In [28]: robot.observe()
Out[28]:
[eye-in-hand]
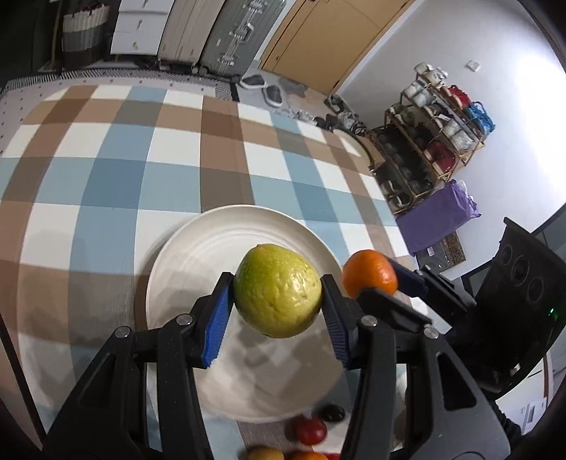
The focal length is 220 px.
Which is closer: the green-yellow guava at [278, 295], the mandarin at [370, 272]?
green-yellow guava

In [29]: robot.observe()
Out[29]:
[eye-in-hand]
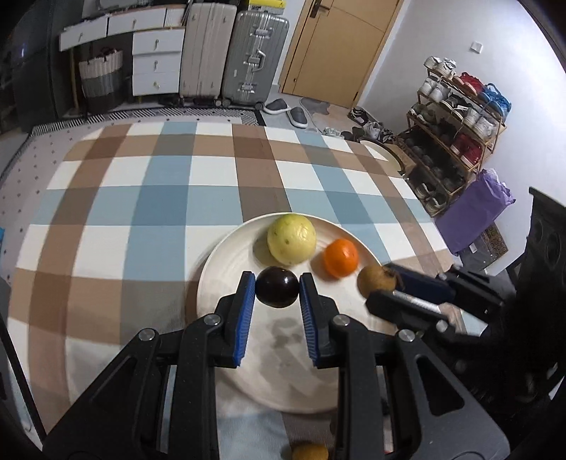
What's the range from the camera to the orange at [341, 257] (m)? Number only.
0.219

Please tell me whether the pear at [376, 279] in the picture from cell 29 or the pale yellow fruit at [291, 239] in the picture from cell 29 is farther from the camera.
pale yellow fruit

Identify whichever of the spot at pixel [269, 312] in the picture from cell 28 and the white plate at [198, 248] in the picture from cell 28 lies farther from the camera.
white plate at [198, 248] in the picture from cell 28

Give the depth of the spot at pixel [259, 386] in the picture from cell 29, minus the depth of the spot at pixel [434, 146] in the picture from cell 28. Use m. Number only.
-1.013

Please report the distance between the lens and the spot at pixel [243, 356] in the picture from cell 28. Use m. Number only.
0.165

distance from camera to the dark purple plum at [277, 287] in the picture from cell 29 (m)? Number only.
0.123

